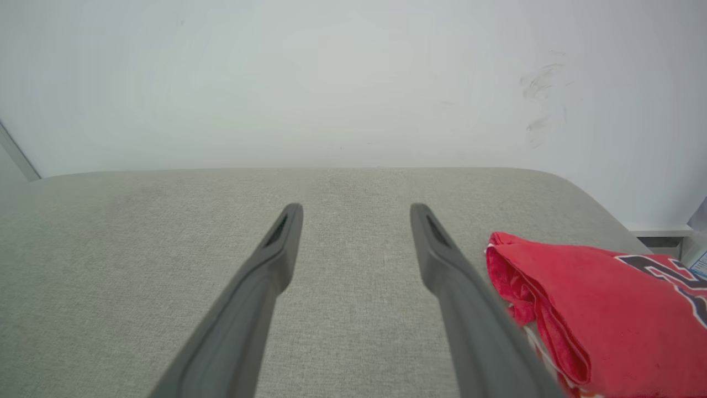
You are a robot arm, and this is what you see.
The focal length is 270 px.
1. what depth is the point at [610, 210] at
68.3 centimeters
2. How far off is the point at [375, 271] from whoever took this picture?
27.4 centimeters
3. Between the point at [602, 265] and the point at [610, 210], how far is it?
63.8 centimeters
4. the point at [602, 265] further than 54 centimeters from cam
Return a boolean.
false
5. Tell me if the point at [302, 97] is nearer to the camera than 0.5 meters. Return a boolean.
false
